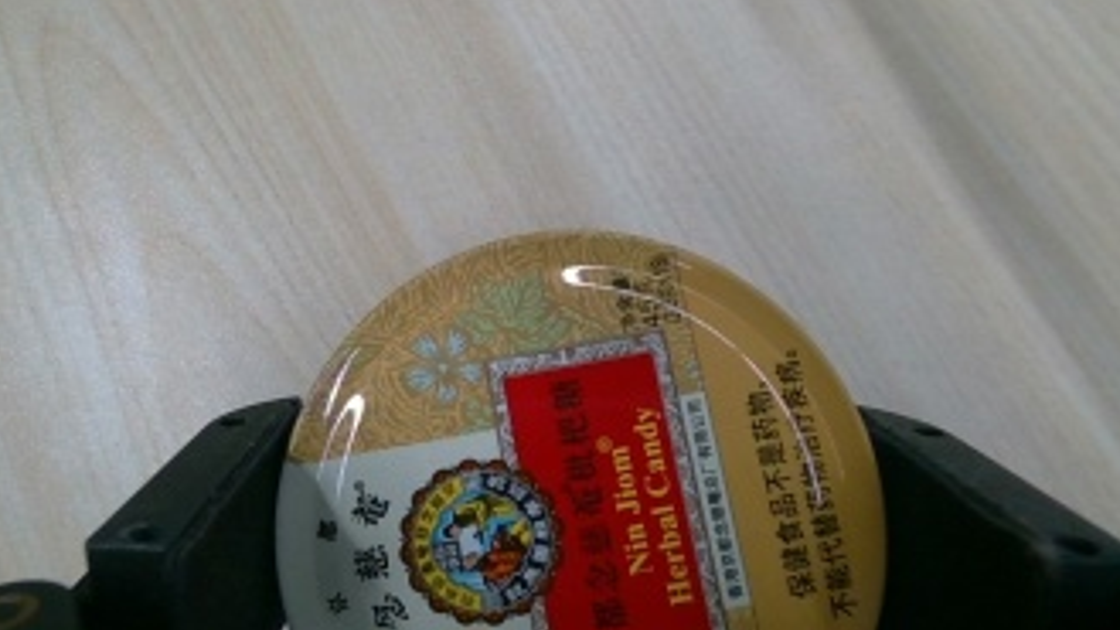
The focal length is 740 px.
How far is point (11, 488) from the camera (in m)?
0.107
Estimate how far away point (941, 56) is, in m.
0.116
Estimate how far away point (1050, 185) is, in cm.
11.3
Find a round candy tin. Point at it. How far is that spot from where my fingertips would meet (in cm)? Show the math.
Where the fingertips would meet: at (550, 444), depth ≈ 11.2 cm
Round candy tin: at (580, 519), depth ≈ 8.3 cm
Forward = object depth − fingertip depth = 8.3 − 11.2 = -2.9 cm
Right of the fingertips ≈ 0.1 cm
Down from the fingertips ≈ 0.6 cm
Distance = √(forward² + right² + down²) = √((-2.9)² + 0.1² + 0.6²) = 3.0 cm
